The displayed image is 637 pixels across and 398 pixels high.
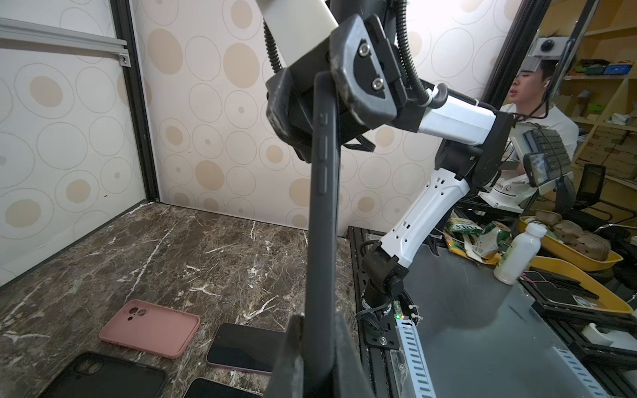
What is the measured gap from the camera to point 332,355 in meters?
0.069

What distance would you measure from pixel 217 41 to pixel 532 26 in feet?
2.596

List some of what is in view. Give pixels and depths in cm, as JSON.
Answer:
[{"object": "phone case", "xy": [322, 206], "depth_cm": 8.3}, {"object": "empty black case", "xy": [103, 375], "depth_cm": 34.2}, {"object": "pink case", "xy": [152, 327], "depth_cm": 41.2}]

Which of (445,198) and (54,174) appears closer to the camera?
(445,198)

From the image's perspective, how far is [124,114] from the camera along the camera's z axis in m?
0.669

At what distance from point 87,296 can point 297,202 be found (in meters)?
0.553

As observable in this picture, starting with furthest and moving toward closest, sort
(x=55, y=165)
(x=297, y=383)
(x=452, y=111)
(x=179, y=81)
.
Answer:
(x=179, y=81) > (x=55, y=165) > (x=452, y=111) > (x=297, y=383)

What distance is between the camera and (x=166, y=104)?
697mm

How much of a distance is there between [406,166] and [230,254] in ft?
1.917

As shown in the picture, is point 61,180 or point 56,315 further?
point 61,180

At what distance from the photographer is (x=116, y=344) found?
382mm

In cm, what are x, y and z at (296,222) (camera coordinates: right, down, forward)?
(-7.1, 8.0, 83.0)

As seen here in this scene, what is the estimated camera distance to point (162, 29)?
2.022 feet

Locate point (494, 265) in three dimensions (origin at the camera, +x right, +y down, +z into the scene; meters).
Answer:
(0.600, 0.206, 0.746)

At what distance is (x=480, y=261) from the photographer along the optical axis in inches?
29.11

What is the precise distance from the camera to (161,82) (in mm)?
672

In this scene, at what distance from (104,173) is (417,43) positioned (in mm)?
930

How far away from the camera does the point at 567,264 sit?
92.3 centimetres
